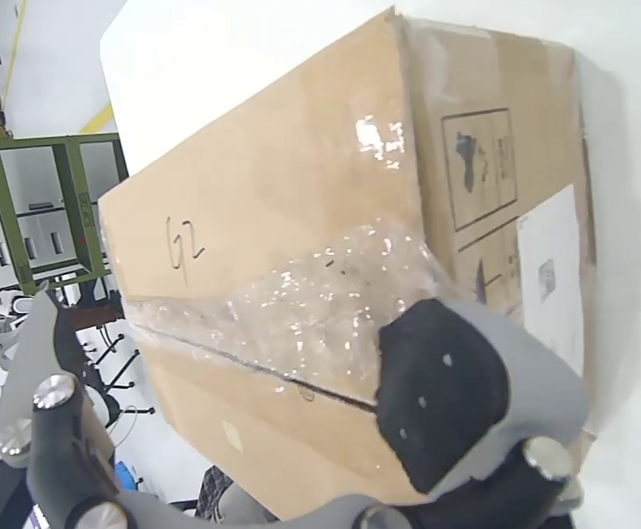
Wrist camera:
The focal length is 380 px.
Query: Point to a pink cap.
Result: not visible
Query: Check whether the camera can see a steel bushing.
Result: nope
